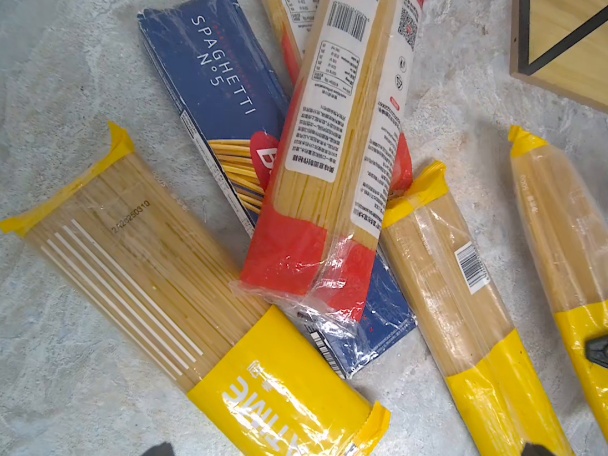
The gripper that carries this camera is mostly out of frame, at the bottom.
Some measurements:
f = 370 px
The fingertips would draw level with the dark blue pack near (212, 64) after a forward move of 0.210 m.
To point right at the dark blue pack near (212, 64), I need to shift 0.093 m left and 0.076 m up.
